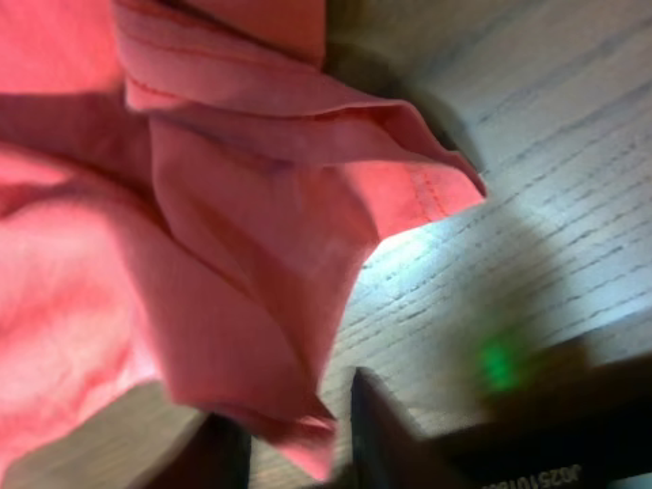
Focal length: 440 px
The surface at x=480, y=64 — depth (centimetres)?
It's about 11.8 centimetres away.
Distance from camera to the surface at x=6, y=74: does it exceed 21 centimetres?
no
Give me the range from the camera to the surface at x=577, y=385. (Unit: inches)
7.0 inches or so.
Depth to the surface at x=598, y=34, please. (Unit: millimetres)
It's about 112 millimetres away.
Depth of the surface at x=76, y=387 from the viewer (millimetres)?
Maybe 214 millimetres.
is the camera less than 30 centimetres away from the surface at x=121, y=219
yes
